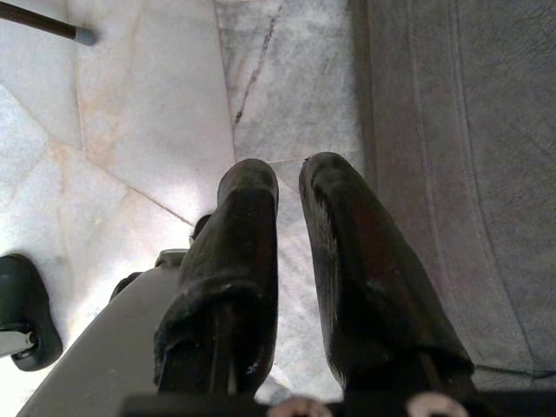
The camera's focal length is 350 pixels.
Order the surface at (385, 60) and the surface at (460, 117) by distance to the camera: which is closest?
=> The nearer one is the surface at (460, 117).
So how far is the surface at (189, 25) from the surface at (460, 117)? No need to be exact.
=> Roughly 529 mm in a straight line.
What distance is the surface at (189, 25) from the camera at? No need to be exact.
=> That's 644 mm.
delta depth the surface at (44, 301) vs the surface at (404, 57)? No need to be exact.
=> Roughly 261 mm farther from the camera.
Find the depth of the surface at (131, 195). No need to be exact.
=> Approximately 622 mm.
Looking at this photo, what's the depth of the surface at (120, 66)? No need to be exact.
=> About 625 mm from the camera.
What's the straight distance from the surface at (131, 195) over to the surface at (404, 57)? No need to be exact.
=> It comes to 487 mm.
